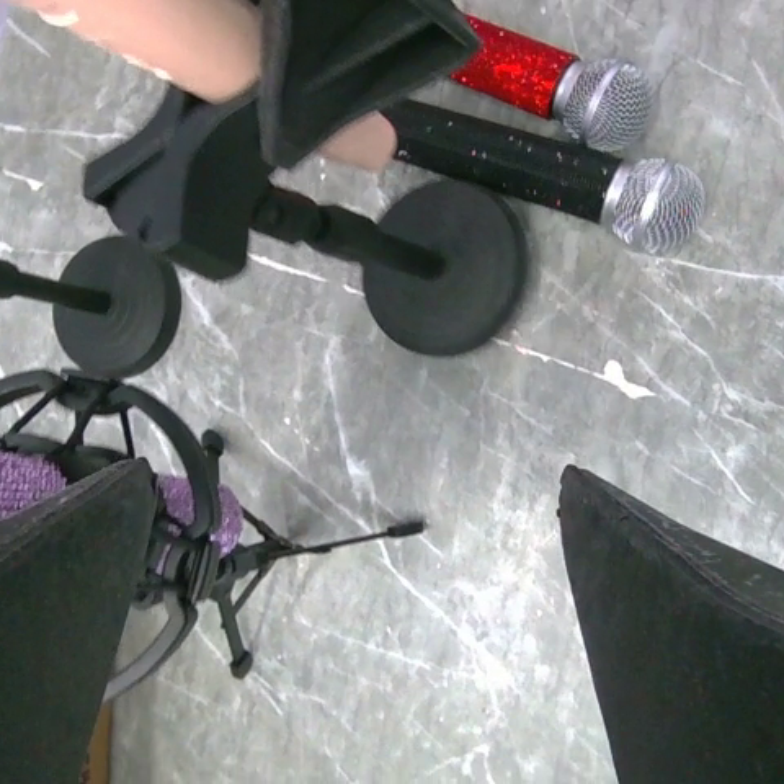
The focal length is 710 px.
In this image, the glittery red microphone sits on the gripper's right.
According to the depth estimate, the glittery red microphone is 0.405 m from the camera.
